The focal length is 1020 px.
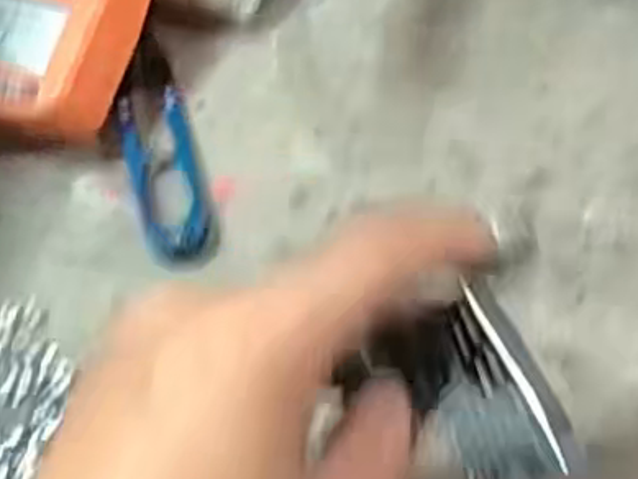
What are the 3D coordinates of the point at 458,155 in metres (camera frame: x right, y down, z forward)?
(0.052, -0.031, 0.368)

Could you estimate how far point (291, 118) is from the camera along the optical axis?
39.0cm

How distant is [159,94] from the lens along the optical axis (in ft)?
1.326

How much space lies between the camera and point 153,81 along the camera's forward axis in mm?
407

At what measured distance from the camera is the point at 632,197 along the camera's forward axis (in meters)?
0.346

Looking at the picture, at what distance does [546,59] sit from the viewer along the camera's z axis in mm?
386

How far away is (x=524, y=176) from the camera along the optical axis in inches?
14.08

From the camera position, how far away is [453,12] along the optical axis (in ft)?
1.339

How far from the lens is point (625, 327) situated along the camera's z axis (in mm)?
320

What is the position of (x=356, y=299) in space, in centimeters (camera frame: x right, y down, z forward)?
(0.8, 1.2, 20.4)

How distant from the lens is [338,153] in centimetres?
37.7
